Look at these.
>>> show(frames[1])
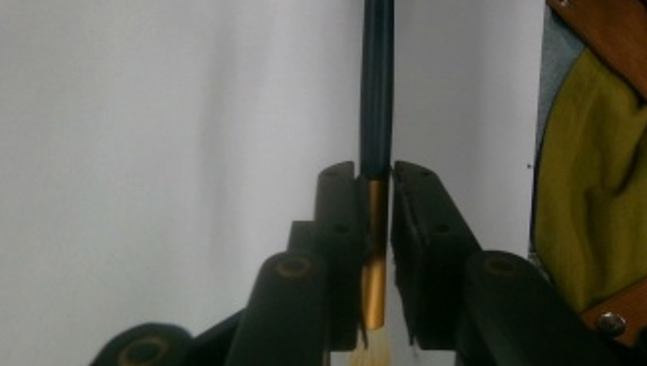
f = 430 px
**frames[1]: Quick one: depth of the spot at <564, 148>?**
approx. 254 millimetres

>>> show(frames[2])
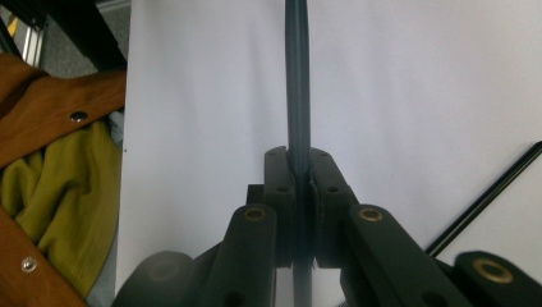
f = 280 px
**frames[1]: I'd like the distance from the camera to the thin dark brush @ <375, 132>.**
approx. 106 millimetres

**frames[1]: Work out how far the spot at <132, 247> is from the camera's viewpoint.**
approx. 164 millimetres

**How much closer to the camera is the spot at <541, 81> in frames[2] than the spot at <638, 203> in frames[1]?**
45 millimetres

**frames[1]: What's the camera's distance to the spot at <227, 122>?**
approx. 174 millimetres

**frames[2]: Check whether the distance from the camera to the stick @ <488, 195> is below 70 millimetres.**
no

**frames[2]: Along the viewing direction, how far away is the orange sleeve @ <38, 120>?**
approx. 257 millimetres

